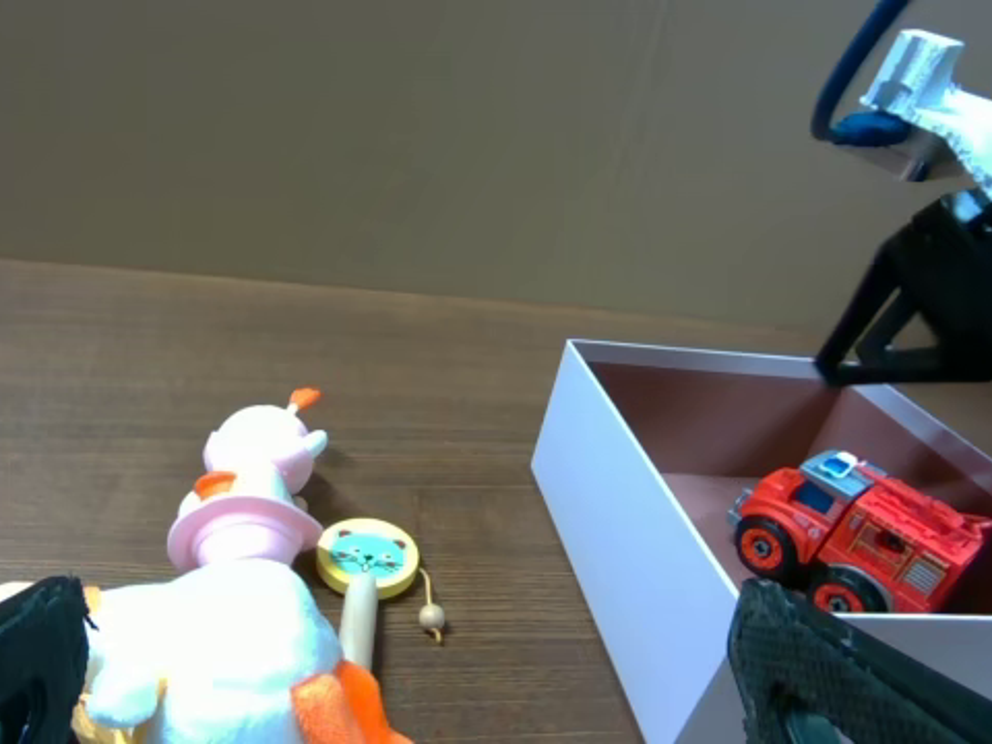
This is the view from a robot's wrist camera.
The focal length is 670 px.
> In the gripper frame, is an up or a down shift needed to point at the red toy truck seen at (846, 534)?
down
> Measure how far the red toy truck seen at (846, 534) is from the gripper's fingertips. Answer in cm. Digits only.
32.0
